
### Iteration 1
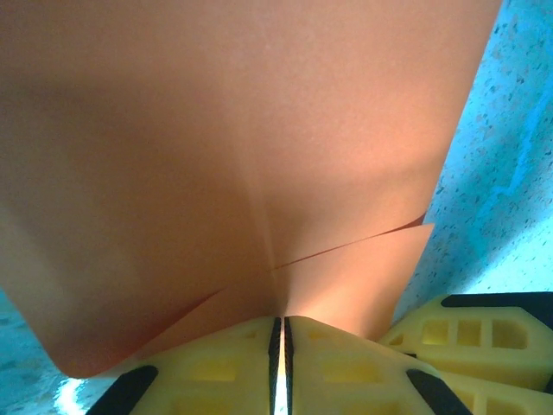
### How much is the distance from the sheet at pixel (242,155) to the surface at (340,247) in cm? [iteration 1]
From the sheet at pixel (242,155) to the surface at (340,247) it is 4.3 cm.


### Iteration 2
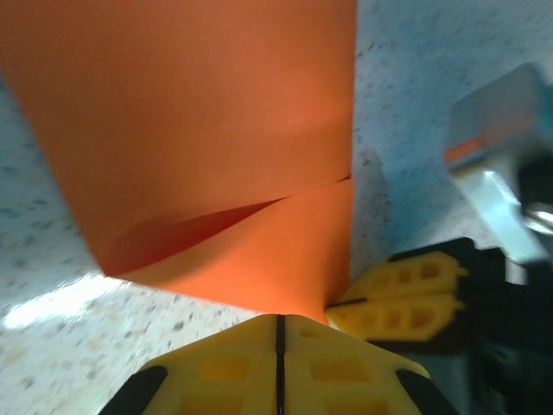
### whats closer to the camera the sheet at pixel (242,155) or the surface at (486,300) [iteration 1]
Looking at the sheet at pixel (242,155) and the surface at (486,300), the camera sits closer to the sheet at pixel (242,155).

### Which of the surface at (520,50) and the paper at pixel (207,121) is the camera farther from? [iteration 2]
Of the two, the surface at (520,50) and the paper at pixel (207,121), the farther is the surface at (520,50).


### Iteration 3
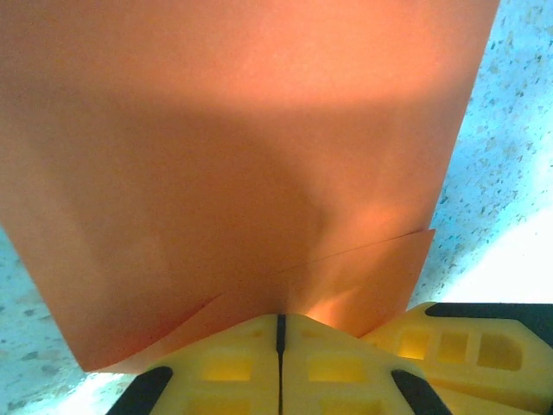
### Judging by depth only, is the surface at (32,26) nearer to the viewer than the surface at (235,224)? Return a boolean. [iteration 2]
True

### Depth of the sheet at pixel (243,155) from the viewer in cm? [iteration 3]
The sheet at pixel (243,155) is at a depth of 6.3 cm.


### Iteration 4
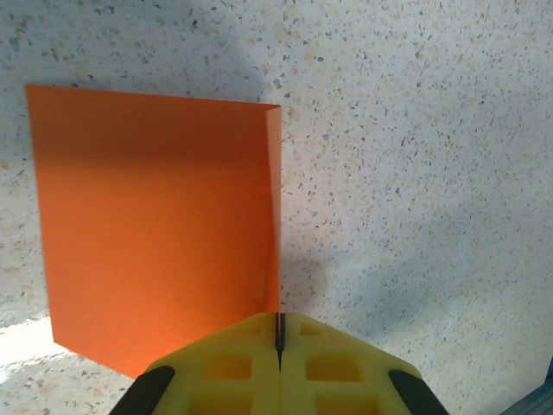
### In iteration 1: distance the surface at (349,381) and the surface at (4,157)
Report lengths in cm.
Taking depth into account, the surface at (349,381) and the surface at (4,157) are 6.9 cm apart.

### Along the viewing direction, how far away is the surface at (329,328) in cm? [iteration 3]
The surface at (329,328) lies at roughly 7.8 cm from the camera.

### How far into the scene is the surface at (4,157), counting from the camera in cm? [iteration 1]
The surface at (4,157) has a depth from the camera of 4.3 cm.

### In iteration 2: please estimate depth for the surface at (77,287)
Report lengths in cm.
The surface at (77,287) sits 9.9 cm from the camera.

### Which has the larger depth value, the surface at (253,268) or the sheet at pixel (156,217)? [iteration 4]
Checking the surface at (253,268) against the sheet at pixel (156,217), the farther from the camera turns out to be the surface at (253,268).

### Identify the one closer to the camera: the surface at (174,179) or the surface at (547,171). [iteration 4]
In the comparison between the surface at (174,179) and the surface at (547,171), the closer to the camera is the surface at (174,179).

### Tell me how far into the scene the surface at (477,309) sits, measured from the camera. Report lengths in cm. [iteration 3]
Measured from the camera, the surface at (477,309) is 9.9 cm away.

